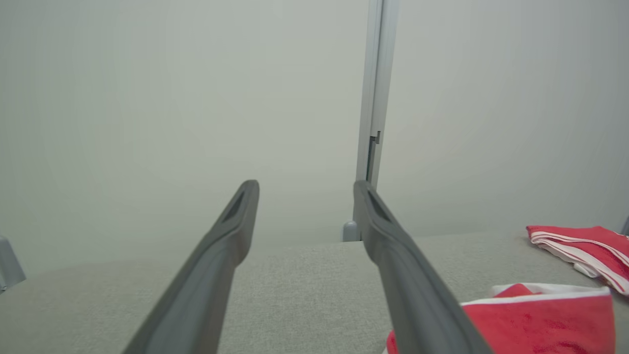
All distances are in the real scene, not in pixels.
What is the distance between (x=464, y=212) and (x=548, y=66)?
459 millimetres

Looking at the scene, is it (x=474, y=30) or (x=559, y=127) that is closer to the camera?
(x=474, y=30)

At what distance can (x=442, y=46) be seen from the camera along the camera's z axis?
1.929ft

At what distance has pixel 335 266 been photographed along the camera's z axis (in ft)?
1.229

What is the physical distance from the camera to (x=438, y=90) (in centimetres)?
62.7

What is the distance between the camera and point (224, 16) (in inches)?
20.22

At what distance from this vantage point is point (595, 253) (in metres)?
0.356

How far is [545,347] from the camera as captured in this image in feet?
0.539

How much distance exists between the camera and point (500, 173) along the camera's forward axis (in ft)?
2.426

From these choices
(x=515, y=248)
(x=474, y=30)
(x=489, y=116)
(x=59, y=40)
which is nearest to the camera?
(x=515, y=248)

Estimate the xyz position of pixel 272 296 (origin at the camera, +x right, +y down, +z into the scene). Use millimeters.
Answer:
(-53, 150, 318)

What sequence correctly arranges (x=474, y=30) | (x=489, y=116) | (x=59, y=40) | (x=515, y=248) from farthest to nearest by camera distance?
1. (x=489, y=116)
2. (x=474, y=30)
3. (x=59, y=40)
4. (x=515, y=248)

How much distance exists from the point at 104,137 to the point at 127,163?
0.078 m

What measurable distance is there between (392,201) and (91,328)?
0.669 meters

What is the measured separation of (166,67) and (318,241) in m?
0.585

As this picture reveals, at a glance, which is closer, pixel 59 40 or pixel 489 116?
pixel 59 40

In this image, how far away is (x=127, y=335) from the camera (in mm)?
263

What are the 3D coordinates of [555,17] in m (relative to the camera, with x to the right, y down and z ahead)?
(0.619, -0.407, 0.586)

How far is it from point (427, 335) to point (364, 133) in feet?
2.025

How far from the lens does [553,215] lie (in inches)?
32.41

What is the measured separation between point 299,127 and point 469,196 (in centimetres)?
56.2

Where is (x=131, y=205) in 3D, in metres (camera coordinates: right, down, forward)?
(-0.471, 0.073, 0.640)

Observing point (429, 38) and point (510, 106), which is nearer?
point (429, 38)
